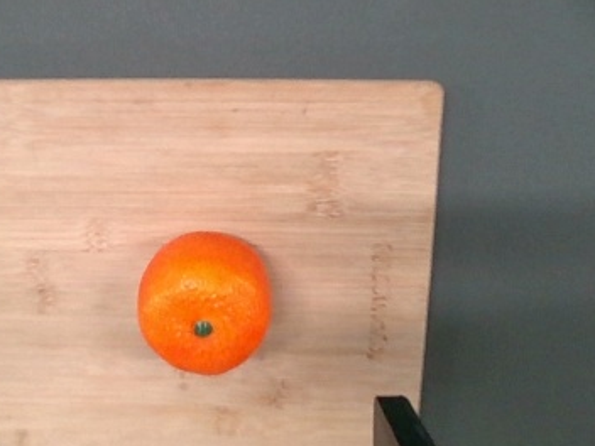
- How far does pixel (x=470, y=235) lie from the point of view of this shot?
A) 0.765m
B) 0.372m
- B)
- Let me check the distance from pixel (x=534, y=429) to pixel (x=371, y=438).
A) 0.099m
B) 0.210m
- A)
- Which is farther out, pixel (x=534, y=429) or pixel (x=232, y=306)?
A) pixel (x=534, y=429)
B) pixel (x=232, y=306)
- A)
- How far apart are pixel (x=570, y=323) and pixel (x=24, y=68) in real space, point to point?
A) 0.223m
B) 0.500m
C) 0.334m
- C)
